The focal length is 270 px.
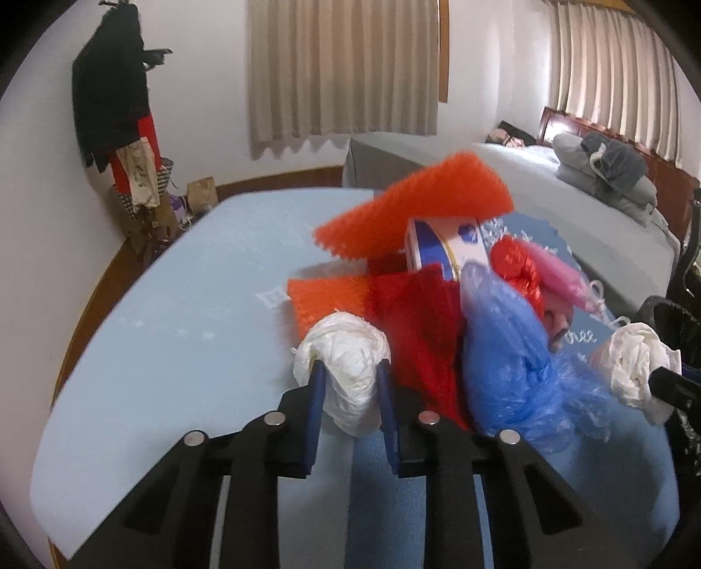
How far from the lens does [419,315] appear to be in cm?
13.4

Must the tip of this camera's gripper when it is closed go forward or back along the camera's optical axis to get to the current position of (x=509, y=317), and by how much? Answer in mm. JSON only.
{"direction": "back", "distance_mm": 24}

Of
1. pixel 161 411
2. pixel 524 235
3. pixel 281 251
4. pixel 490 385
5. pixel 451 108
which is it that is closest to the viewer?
pixel 490 385

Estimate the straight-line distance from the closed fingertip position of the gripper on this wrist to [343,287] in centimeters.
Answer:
7.1

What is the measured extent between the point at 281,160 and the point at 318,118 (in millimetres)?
433

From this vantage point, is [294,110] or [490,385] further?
[294,110]

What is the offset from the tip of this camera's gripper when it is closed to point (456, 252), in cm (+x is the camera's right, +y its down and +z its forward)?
(7.3, -6.6, 4.0)

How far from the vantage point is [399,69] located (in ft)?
4.959

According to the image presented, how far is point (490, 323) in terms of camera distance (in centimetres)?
10.7

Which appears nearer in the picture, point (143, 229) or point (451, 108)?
point (143, 229)

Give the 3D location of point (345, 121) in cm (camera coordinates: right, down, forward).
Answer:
(-3.7, -133.7, 171.3)

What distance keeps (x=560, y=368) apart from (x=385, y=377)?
10.3cm

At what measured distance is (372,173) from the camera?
132.5cm

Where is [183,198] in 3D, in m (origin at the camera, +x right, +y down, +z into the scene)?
(-1.247, -0.742, 1.628)

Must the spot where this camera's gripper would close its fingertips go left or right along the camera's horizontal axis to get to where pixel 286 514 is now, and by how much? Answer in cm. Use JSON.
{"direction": "left", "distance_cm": 3.2}

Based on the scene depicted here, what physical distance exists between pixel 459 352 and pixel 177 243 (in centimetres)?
36.3

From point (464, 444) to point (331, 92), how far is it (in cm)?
212.6

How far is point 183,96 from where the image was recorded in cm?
117.7

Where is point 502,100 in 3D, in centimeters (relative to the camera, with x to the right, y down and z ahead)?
(167.0, -216.0, 196.6)

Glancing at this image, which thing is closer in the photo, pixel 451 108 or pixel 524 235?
pixel 524 235

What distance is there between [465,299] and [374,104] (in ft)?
7.100

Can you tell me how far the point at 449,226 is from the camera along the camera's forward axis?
0.587 ft

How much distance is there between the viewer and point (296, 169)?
6.229 ft

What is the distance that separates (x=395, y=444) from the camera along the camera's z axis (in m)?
0.067

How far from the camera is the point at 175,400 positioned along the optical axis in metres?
0.144

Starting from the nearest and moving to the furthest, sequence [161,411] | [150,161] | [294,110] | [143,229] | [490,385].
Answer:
1. [490,385]
2. [161,411]
3. [150,161]
4. [143,229]
5. [294,110]

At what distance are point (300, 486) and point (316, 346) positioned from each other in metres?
0.077
